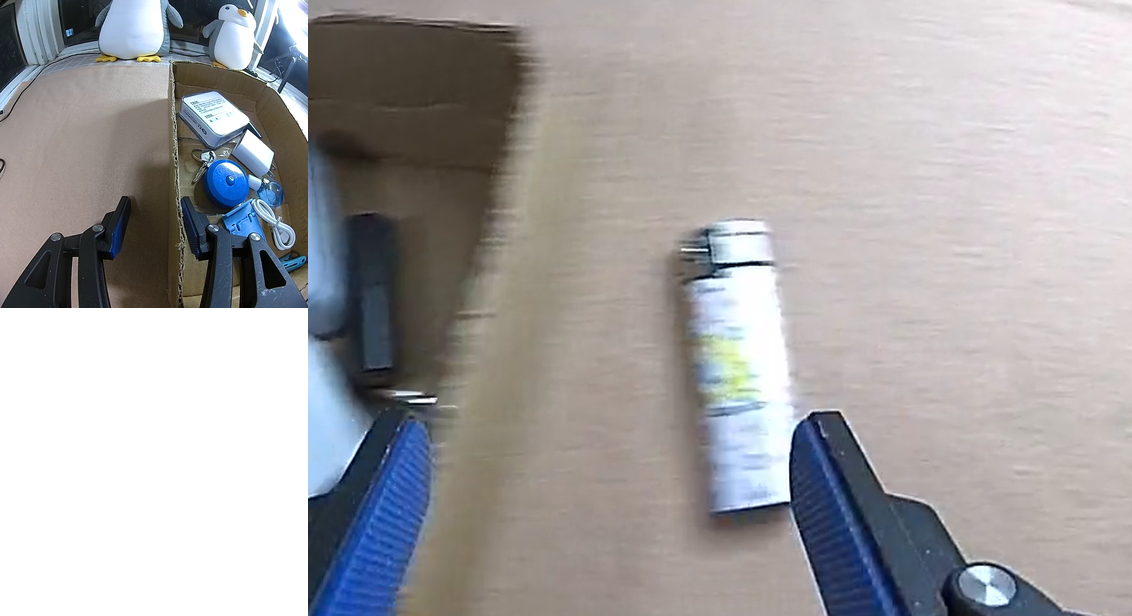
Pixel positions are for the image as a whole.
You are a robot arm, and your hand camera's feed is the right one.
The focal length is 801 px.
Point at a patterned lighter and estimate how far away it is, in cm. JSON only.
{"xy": [732, 359], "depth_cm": 20.9}
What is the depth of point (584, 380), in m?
0.224
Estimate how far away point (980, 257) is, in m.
0.216
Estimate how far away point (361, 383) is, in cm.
22.1
